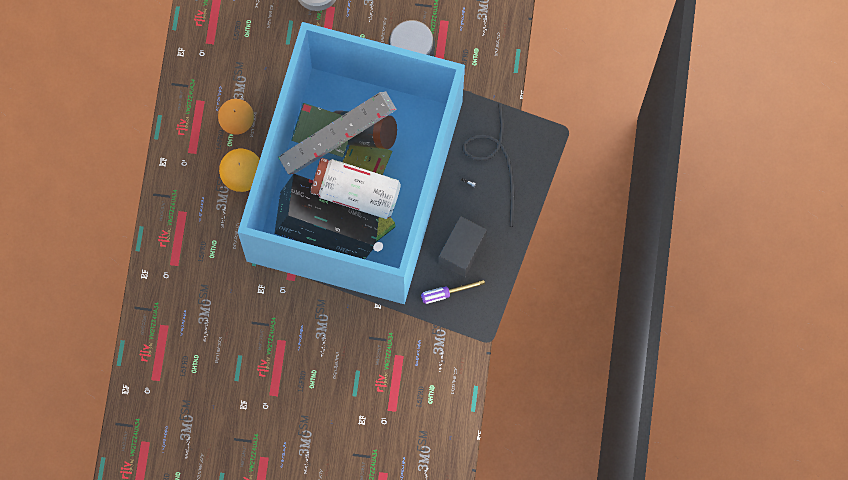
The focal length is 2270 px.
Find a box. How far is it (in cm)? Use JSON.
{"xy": [337, 133], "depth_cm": 398.2}
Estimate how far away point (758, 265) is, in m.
4.895
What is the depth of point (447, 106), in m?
3.995
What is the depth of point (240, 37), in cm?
425.6
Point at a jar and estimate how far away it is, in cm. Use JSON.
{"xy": [355, 188], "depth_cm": 398.7}
